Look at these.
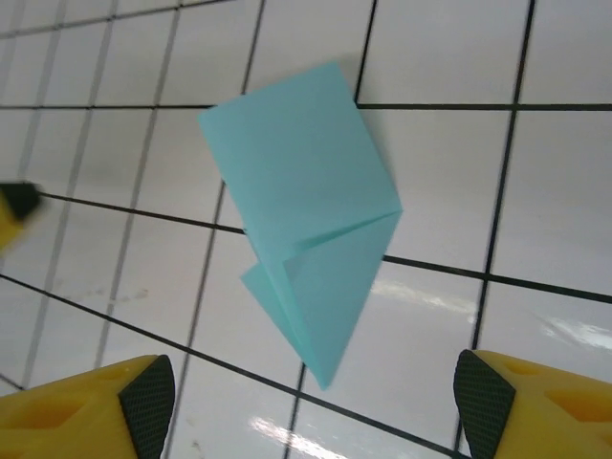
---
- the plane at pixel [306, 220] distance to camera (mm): 239
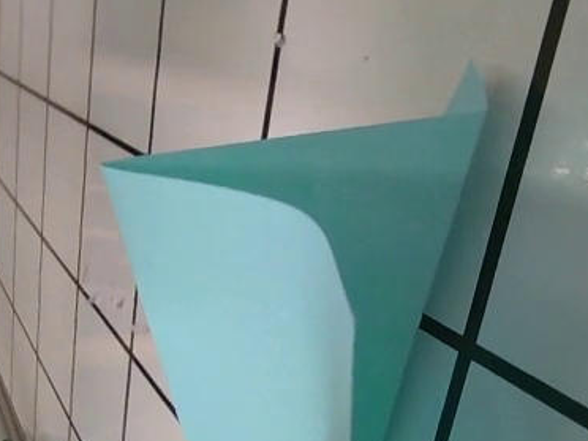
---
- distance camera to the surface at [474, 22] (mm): 137
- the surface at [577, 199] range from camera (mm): 116
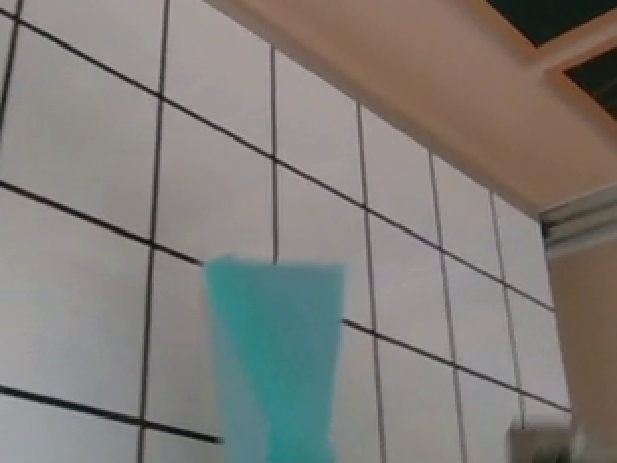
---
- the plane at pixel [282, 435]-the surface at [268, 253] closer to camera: plane at pixel [282, 435]
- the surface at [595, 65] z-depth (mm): 707
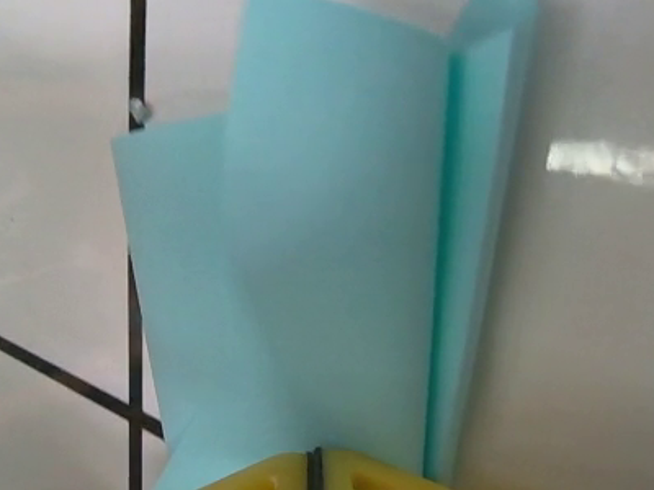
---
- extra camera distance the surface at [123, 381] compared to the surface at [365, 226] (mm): 44
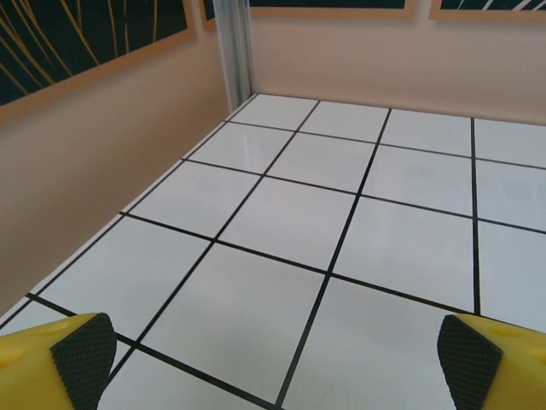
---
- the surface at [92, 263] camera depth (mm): 275
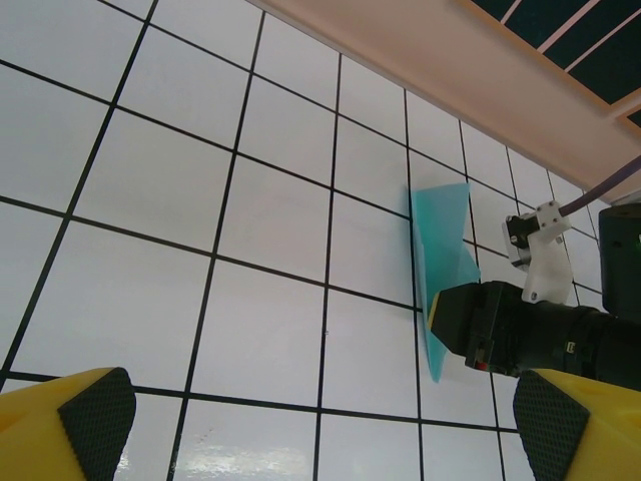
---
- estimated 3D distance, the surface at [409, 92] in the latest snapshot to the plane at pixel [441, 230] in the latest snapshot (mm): 210
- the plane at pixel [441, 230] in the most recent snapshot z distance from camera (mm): 421
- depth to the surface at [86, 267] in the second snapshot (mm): 383
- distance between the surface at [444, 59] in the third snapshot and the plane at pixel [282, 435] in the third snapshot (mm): 440
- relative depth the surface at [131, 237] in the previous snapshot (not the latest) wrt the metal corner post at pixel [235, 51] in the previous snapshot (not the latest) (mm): -201
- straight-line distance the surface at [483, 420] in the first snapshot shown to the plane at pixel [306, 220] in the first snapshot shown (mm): 170
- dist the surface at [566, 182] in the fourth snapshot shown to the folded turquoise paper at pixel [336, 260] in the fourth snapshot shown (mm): 29
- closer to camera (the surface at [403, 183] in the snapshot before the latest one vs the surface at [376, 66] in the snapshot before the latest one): surface at [403, 183] in the snapshot before the latest one
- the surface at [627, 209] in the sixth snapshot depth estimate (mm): 224
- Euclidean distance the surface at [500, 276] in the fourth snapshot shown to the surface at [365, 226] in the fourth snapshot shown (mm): 18
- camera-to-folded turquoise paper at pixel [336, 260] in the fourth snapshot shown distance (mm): 84
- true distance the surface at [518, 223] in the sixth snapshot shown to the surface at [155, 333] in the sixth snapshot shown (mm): 280
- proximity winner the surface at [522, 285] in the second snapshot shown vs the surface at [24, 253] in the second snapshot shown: surface at [522, 285] in the second snapshot shown
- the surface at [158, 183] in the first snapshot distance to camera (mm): 337
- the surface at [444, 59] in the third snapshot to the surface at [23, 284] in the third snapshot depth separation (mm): 322
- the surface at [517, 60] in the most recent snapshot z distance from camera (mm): 515
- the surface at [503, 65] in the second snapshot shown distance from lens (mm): 131
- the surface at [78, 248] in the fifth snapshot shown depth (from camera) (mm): 309
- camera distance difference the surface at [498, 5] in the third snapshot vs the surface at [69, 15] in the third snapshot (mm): 188
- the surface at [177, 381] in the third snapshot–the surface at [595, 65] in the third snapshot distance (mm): 474
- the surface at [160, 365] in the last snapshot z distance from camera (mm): 255
